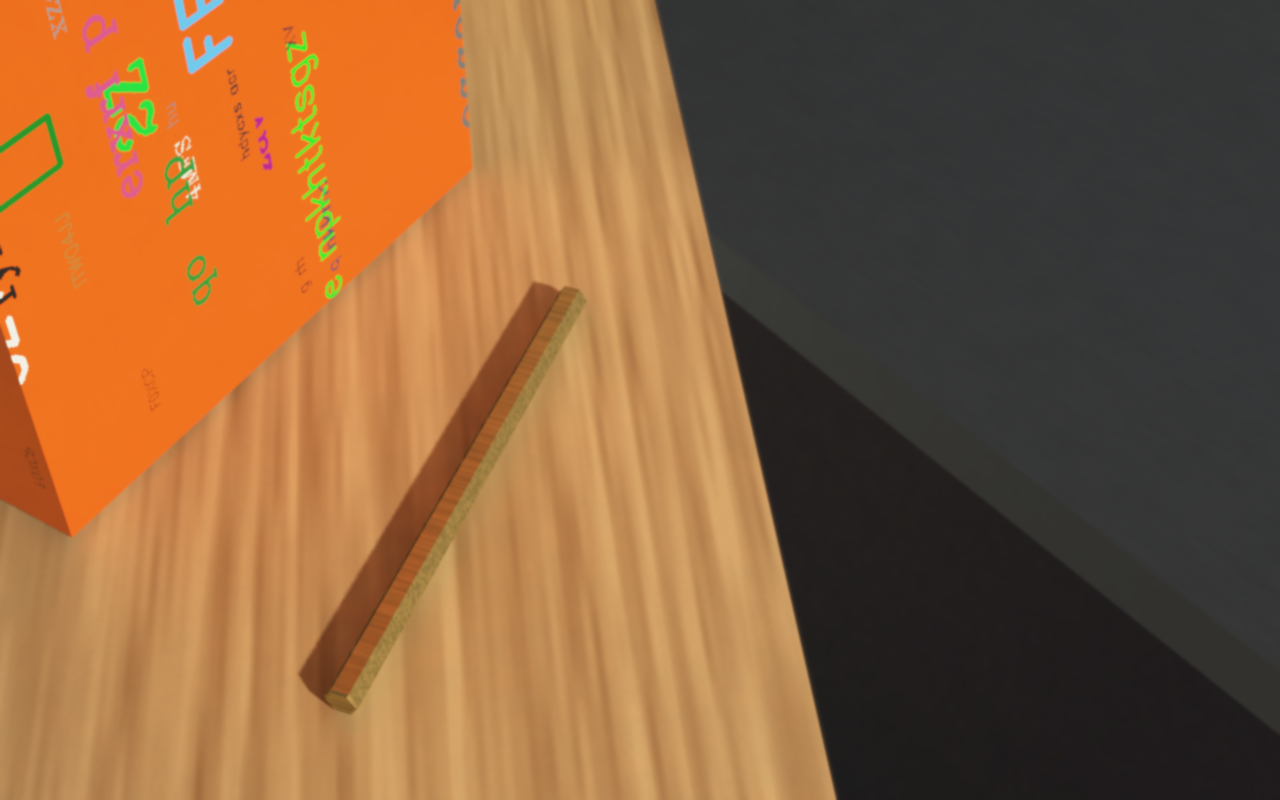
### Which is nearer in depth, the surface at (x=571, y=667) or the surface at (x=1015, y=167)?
the surface at (x=571, y=667)

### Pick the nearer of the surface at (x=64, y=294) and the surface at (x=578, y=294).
the surface at (x=64, y=294)

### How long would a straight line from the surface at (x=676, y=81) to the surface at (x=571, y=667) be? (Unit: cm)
200 cm

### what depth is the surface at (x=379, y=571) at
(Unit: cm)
25 cm

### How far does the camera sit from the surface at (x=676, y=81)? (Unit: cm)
219 cm

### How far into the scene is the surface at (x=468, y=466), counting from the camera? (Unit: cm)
26 cm

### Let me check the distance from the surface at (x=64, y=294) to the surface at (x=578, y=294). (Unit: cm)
8 cm

